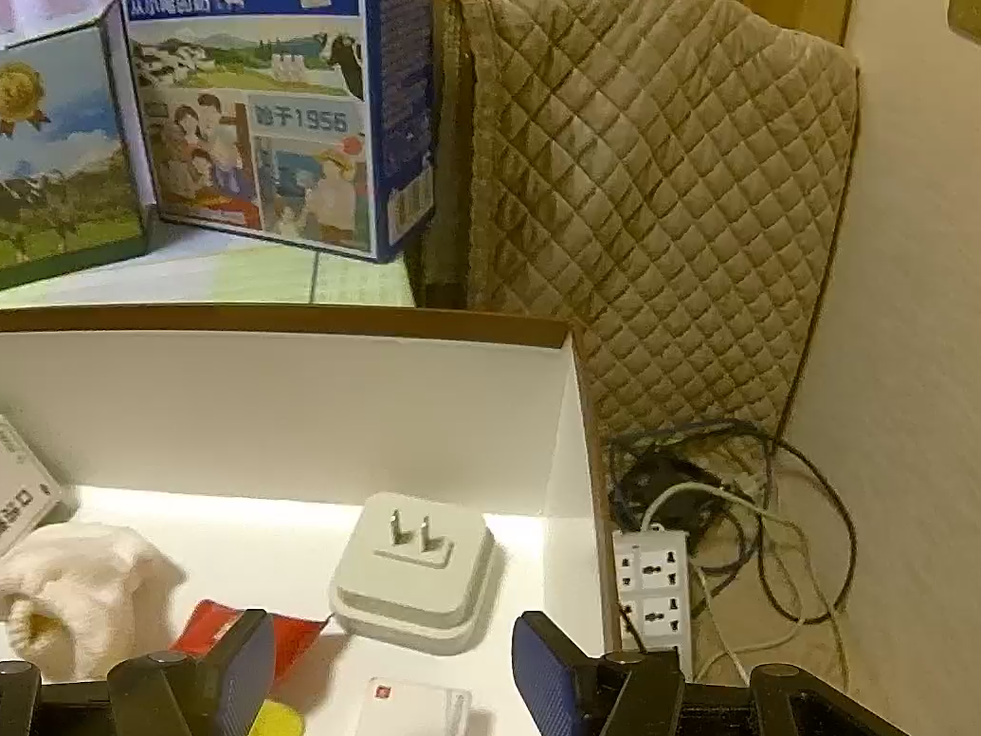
Prompt: With one ping from a sonar on the camera, would it pick up the echo off the white plug adapter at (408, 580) after the one off the power strip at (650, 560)?
Response: no

Prompt: Turn the picture a quarter turn counterclockwise: would the white plug adapter be below or above the power strip?
Response: below

Prompt: If a tracker's offset is estimated x minus true x (rightward positive), and it put the estimate on the white plug adapter when the truth was the power strip, is the offset positive or negative?
Response: negative

Prompt: When rendering a z-buffer whose values increase with distance from the camera, which has the smaller value, the power strip or the white plug adapter?
Response: the white plug adapter

